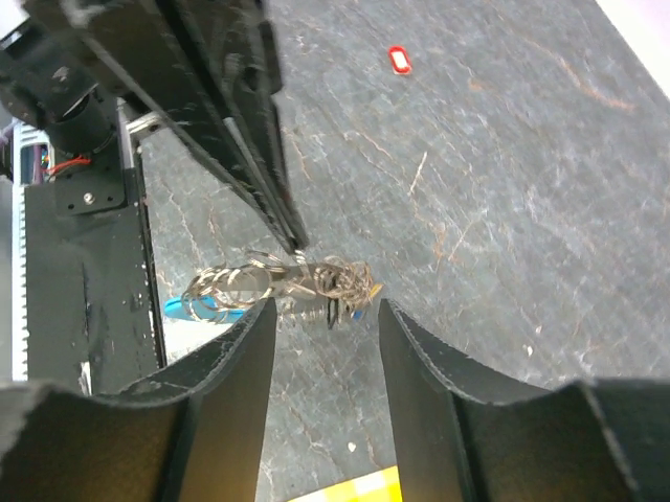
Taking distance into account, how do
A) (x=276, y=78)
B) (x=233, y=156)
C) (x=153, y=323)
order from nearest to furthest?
(x=233, y=156) < (x=276, y=78) < (x=153, y=323)

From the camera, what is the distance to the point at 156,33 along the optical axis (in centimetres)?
12.3

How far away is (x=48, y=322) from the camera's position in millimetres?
390

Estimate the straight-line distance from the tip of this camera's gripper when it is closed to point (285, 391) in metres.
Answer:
0.26

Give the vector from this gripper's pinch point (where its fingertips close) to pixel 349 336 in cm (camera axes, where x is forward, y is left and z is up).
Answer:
(25.8, -1.8, -6.3)

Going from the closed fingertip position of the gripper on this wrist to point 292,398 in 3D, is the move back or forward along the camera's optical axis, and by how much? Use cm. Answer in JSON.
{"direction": "forward", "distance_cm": 23.2}

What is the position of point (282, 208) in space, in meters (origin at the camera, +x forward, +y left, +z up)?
(0.182, 0.023, 0.019)

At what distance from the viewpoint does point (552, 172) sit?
50.1cm

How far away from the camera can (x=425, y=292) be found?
430 millimetres

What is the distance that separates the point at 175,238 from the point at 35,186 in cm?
17.0

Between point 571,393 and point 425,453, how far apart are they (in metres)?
0.05

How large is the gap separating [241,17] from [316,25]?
0.51m

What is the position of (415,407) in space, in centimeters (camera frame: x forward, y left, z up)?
(8.4, -1.7, -3.2)

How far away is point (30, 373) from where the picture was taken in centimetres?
37.1

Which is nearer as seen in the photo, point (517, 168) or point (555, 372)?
point (555, 372)

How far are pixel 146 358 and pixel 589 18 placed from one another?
76.6 centimetres

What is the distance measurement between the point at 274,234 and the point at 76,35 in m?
0.10

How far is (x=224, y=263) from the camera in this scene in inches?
16.77

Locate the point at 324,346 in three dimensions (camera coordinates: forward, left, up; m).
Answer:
(0.402, 0.009, -0.093)

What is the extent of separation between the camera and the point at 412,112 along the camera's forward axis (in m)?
0.52

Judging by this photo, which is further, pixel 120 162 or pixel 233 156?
pixel 120 162

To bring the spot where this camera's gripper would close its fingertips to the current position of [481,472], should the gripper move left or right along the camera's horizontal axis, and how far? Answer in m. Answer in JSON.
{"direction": "right", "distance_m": 0.022}

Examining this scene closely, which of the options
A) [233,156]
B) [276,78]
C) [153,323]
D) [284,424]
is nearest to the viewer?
[233,156]

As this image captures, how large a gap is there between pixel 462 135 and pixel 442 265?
0.595 ft

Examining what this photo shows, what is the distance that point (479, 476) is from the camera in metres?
0.06

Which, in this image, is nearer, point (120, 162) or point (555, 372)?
point (555, 372)

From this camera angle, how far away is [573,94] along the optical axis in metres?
0.55
